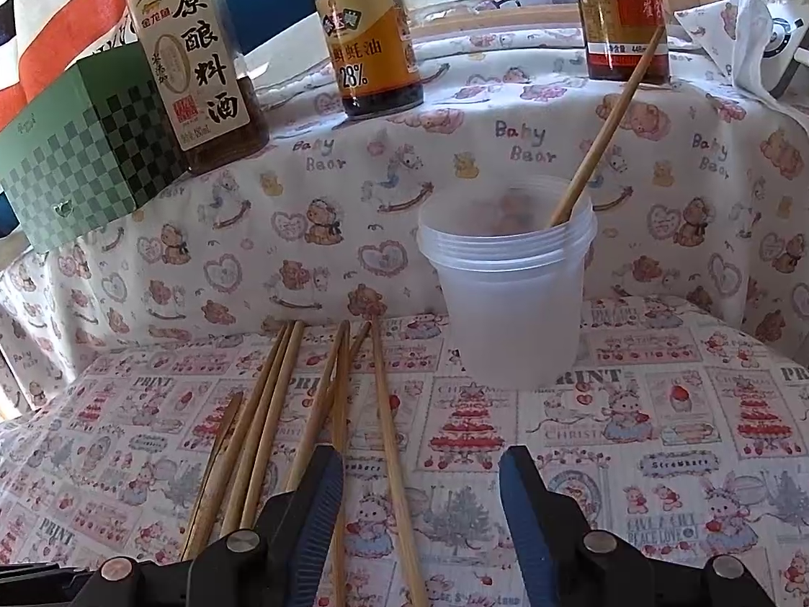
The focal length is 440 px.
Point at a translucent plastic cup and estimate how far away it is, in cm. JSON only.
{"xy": [512, 277], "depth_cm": 20.4}
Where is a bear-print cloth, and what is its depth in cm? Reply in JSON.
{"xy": [688, 437], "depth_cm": 20.5}
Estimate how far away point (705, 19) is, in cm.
22.7
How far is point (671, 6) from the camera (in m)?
0.253
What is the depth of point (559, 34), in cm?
29.8
